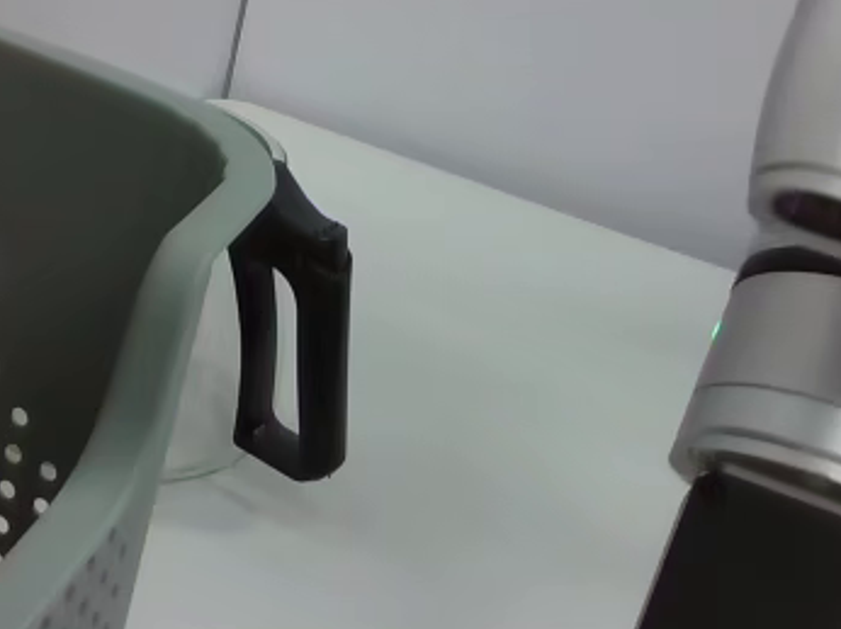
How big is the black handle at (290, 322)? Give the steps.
Physical span: about 10.6 cm
Edges: (290, 173), (290, 477)
Span in the image = 477 - 173 = 304 px
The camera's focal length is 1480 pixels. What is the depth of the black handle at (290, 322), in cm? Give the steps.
Distance from the camera = focal length * physical span / span in the image = 1480 * 10.6 / 304 = 51.6 cm
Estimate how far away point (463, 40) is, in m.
0.867
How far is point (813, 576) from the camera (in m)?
0.286
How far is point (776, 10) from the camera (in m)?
0.807
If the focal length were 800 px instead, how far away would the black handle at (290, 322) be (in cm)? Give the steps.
Distance from the camera = focal length * physical span / span in the image = 800 * 10.6 / 304 = 27.9 cm
